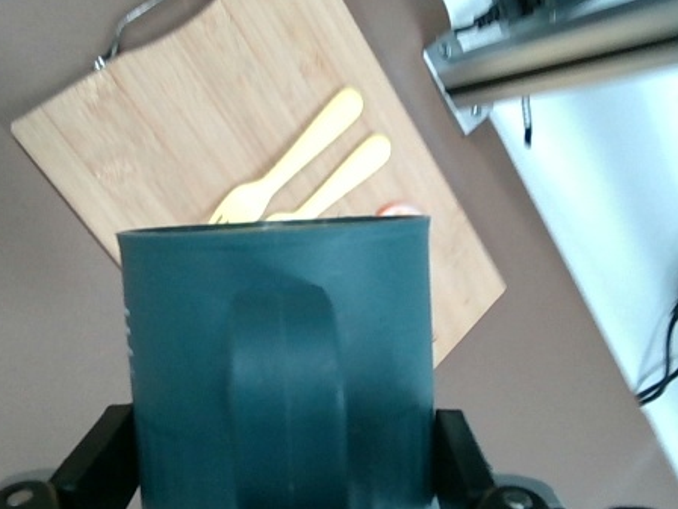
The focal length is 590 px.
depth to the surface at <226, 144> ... 38.4 centimetres.
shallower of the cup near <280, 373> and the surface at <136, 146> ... The cup near <280, 373>.
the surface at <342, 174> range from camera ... 42.4 centimetres.
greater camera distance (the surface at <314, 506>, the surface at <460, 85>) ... The surface at <460, 85>.
